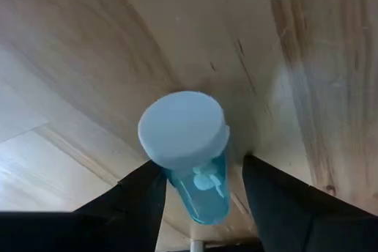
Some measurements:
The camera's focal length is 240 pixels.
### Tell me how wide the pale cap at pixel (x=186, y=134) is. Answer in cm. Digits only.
2.9

